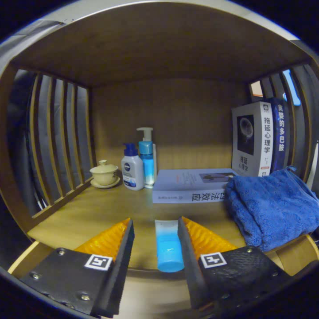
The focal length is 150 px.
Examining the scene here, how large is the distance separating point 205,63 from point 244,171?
0.358 m

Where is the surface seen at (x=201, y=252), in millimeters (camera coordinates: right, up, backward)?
(29, -71, -76)

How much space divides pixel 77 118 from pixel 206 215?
46.4 cm

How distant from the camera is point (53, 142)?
0.279 metres

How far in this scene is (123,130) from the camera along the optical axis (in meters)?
0.455

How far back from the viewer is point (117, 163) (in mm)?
479

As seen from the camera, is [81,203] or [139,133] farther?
[139,133]

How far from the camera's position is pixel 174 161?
46.7cm

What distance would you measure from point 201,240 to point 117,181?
355 millimetres

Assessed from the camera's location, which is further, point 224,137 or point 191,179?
point 224,137

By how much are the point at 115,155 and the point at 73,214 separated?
10.68 inches

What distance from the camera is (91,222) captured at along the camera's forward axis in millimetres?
232

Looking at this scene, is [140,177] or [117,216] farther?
[140,177]

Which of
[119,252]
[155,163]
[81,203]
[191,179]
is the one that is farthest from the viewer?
[155,163]

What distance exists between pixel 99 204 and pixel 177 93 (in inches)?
16.95

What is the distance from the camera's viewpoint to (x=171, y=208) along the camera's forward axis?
288 mm

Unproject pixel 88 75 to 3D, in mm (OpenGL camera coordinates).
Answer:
(-204, 283, -315)

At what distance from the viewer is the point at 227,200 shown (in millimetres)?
275

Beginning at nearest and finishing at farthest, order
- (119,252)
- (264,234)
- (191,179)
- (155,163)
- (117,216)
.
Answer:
(119,252) → (264,234) → (117,216) → (191,179) → (155,163)

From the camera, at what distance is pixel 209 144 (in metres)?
0.450

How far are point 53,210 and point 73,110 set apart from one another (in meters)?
0.315

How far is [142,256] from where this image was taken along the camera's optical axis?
15.6cm

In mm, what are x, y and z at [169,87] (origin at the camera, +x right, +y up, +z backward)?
(35, 270, -419)
